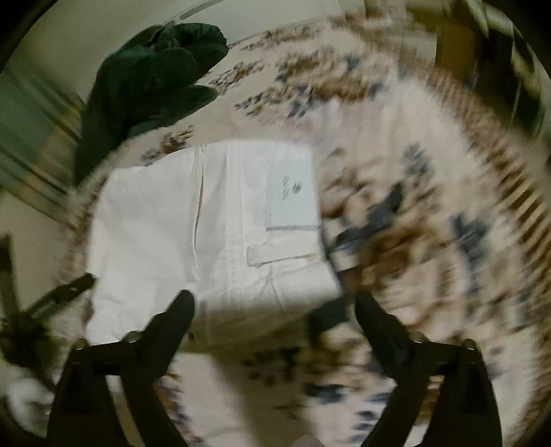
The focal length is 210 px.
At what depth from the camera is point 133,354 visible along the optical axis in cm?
4.8

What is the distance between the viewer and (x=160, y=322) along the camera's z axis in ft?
0.224
